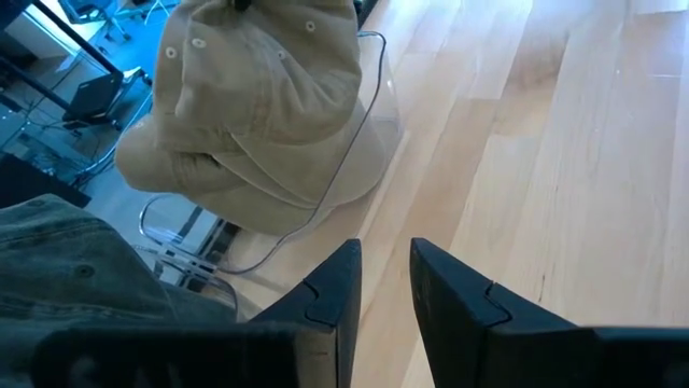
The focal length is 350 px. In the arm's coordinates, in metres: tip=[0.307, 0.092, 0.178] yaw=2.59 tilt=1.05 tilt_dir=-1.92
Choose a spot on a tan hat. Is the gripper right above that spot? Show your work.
Tan hat: pixel (240, 143)
Spot straight below the gripper: (452, 377)
Gap right in the image ≈ -0.124 m
Gap up in the image ≈ 0.156 m
Image right, in the arm's axes = (cos(yaw), sin(yaw)) = (cos(2.59), sin(2.59)) = (-0.852, 0.524)
Image up, in the arm's axes = (-sin(yaw), cos(yaw)) = (-0.524, -0.852)
Move = gap right · image right + gap up · image up = -0.124 · (-0.852, 0.524) + 0.156 · (-0.524, -0.852) = (0.024, -0.198) m
New position = tip + move = (0.307, 0.092) + (0.024, -0.198) = (0.331, -0.106) m
Distance to move = √(0.024² + (-0.198)²) = 0.199 m
Lined up (within 0.02 m)? 0.199 ≥ 0.02, so no
